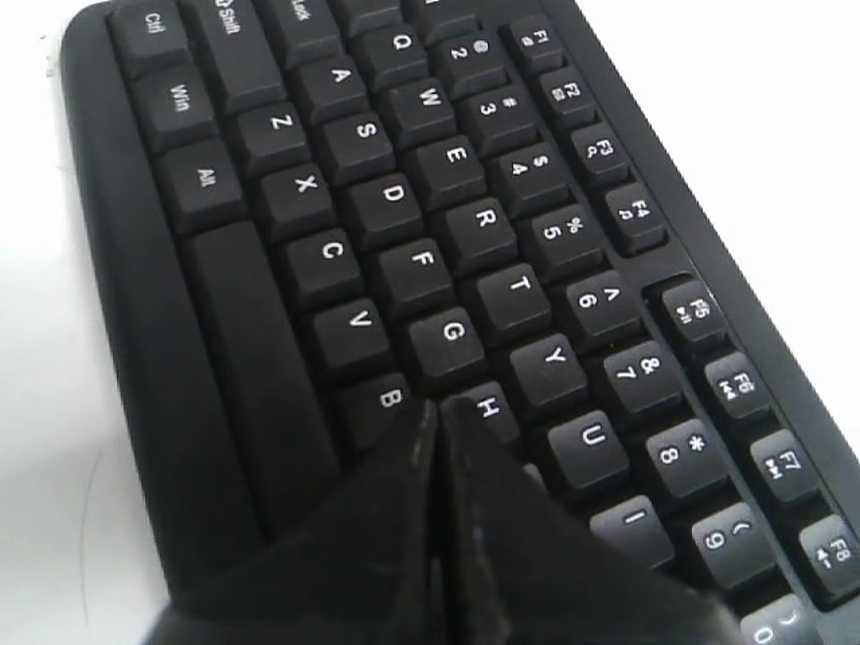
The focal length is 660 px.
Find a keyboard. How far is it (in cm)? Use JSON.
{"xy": [359, 207], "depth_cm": 15.8}
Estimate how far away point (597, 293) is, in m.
0.155
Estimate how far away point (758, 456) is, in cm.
14.3
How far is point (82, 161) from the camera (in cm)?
16.5
